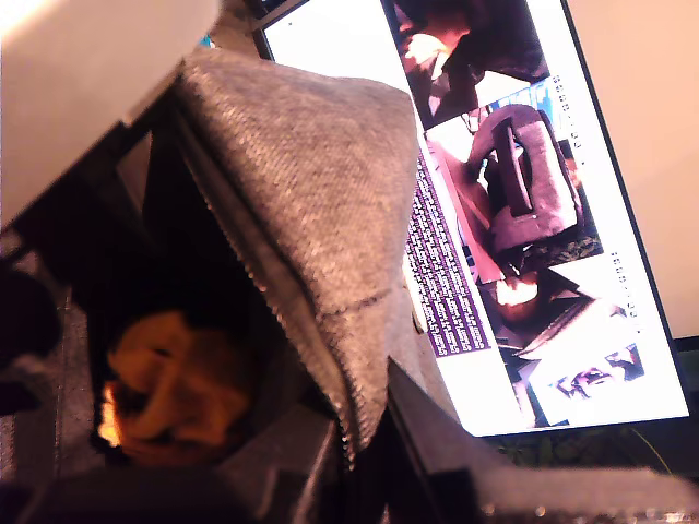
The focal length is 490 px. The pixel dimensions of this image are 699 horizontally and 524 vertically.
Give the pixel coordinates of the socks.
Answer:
(174, 388)

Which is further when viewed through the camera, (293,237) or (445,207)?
(445,207)

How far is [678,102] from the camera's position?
506mm

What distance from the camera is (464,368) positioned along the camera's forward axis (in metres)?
0.578

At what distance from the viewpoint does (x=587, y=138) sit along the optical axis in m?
0.468

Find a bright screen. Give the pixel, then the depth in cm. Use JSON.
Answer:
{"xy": [513, 207], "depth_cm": 50.9}

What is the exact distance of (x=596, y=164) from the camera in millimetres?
471

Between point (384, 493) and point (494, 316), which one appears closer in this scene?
point (384, 493)

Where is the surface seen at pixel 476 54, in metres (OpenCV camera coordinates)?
(0.118, -0.207, 0.488)

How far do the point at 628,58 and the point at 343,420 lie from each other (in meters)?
0.560

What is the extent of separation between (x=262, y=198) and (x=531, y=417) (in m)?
0.538

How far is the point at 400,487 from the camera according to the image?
9.3cm

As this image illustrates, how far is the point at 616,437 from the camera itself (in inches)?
20.52

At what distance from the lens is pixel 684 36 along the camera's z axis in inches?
19.21

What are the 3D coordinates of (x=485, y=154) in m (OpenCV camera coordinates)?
(0.132, -0.113, 0.508)

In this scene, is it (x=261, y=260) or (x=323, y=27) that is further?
(x=323, y=27)

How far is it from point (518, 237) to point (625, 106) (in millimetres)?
181

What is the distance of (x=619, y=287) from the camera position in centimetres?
48.8

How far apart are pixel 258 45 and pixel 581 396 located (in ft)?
1.769
